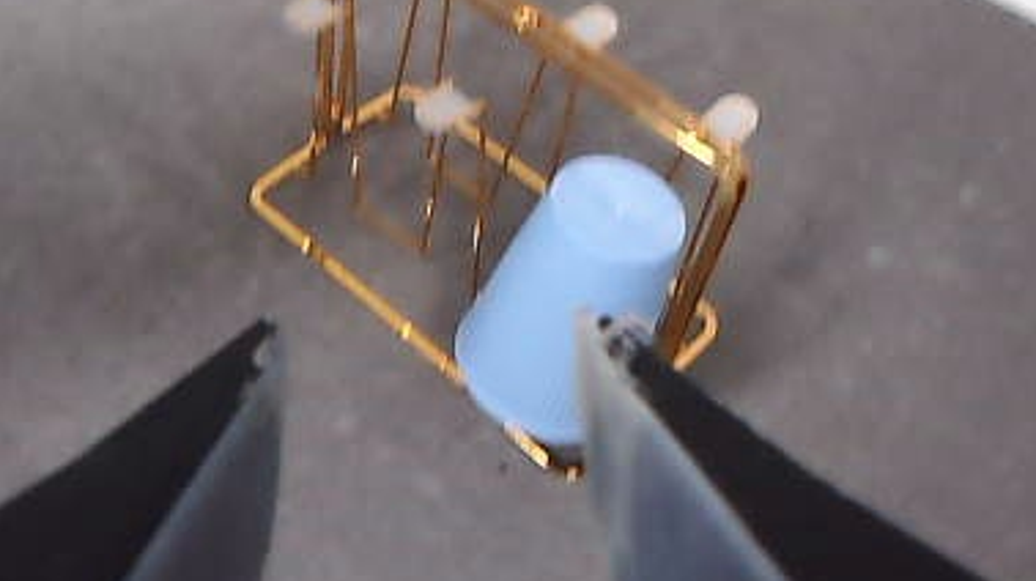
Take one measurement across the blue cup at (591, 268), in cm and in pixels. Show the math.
Actual size: about 12.3 cm
Edge pixels: (498, 417), (651, 173)
Size in the image = sqrt((651 - 498)^2 + (417 - 173)^2) = 288 px
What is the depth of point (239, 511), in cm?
10.5
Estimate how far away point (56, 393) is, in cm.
55.3
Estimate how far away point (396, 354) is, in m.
0.59
